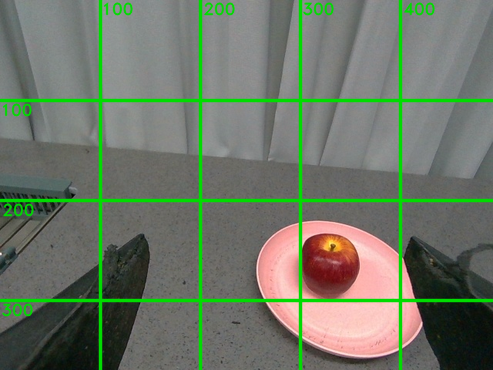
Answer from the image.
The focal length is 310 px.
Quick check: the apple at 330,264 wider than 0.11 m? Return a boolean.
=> False
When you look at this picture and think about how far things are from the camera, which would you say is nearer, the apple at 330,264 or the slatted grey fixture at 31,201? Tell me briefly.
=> That's the apple.
